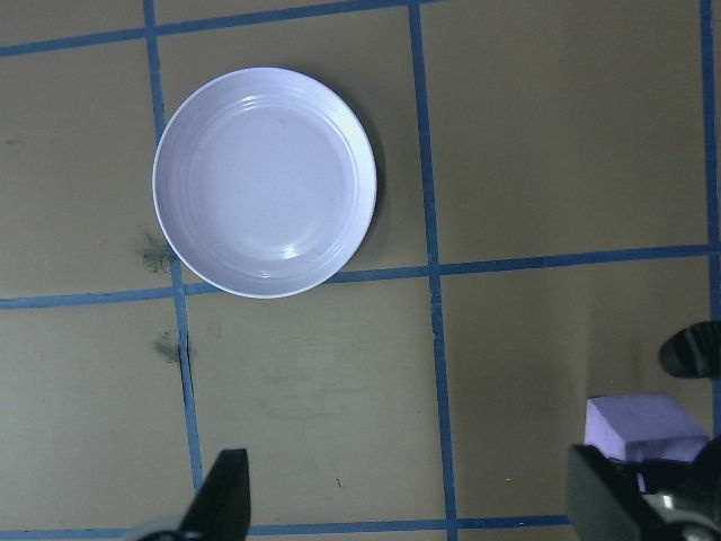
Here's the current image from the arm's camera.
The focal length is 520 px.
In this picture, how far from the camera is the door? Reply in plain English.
I don't see the door anywhere in the frame.
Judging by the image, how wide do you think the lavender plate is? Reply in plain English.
Width-wise, the lavender plate comes in at 19.9 cm.
